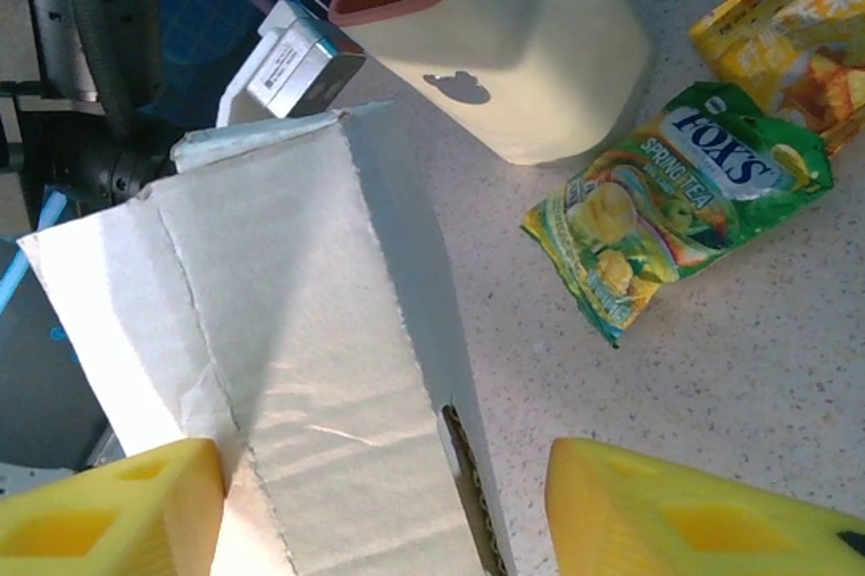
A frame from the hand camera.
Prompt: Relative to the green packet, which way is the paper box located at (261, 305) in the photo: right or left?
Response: left

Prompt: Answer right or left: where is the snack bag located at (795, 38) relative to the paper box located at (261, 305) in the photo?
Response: right

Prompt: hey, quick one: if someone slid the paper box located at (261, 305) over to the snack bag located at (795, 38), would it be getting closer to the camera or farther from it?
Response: farther

